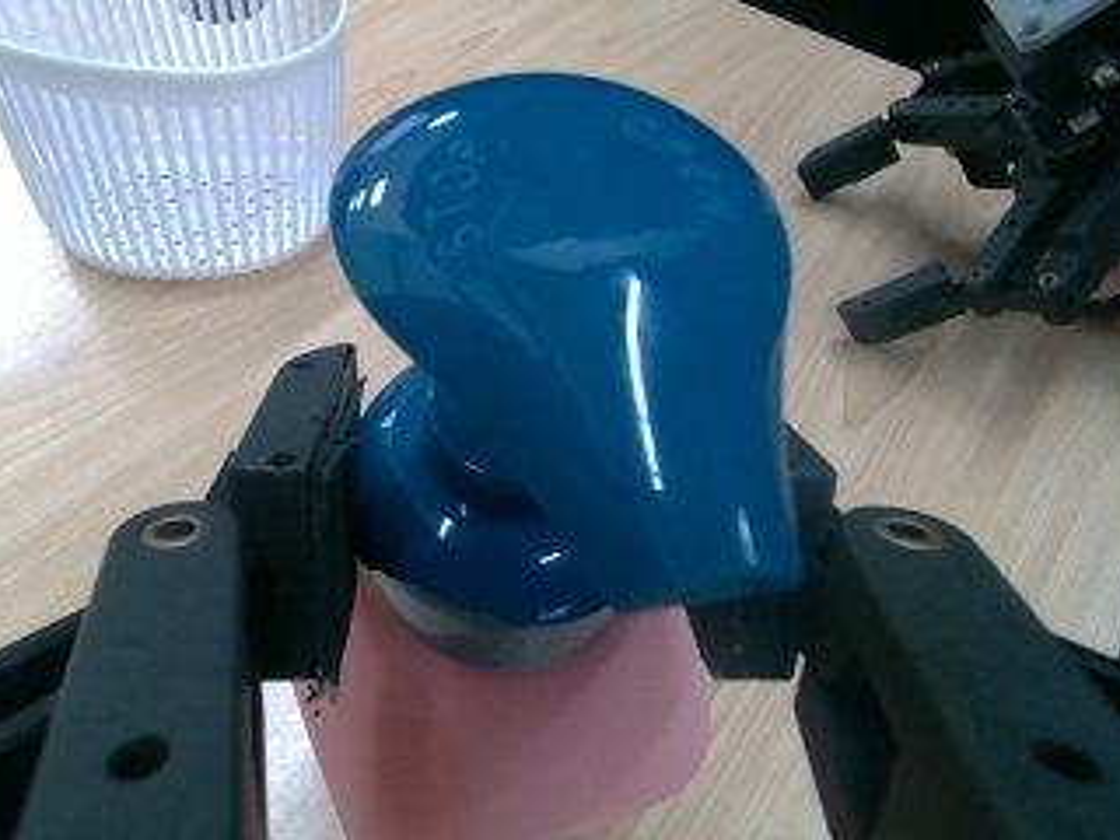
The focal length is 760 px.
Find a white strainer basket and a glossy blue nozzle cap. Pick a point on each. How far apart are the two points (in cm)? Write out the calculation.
White strainer basket: pixel (166, 99), depth ≈ 23.5 cm
Glossy blue nozzle cap: pixel (561, 236), depth ≈ 6.3 cm
Gap in the image plane ≈ 12.9 cm
Depth gap = 23.5 - 6.3 = 17.2 cm
Total distance = √(gap in the image plane² + depth gap²) = √(12.9² + 17.2²) = 21.5 cm
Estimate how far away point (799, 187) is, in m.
0.376
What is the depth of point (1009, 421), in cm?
29.2
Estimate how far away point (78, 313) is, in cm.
29.5
